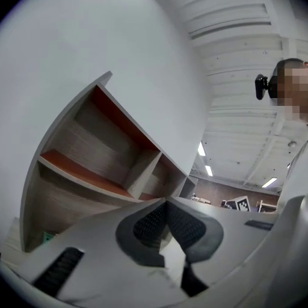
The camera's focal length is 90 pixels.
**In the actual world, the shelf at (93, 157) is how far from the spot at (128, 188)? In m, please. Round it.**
0.18 m.

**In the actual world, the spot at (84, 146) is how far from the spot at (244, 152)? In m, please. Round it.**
3.29 m.

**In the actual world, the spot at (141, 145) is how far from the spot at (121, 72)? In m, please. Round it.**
0.34 m.

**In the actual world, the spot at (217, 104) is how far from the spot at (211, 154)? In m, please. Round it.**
2.12 m.

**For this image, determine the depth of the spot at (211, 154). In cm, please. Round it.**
302 cm.

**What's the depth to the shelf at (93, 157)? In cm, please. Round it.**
29 cm.

